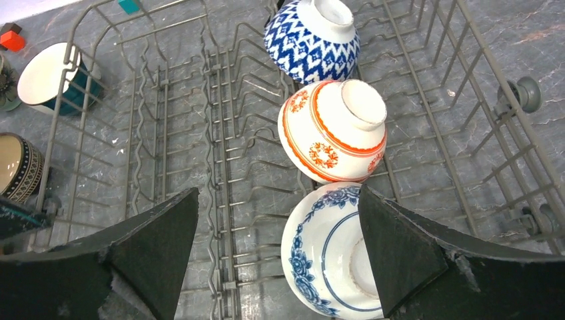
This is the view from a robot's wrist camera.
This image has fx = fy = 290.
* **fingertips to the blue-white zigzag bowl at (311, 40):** 19cm.
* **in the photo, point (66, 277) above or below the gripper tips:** Below.
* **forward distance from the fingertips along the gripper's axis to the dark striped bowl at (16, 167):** 15cm.
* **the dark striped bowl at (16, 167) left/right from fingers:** 34cm to the left.
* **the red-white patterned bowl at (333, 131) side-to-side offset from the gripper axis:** 5cm to the right.
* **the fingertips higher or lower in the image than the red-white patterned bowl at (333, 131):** Lower.
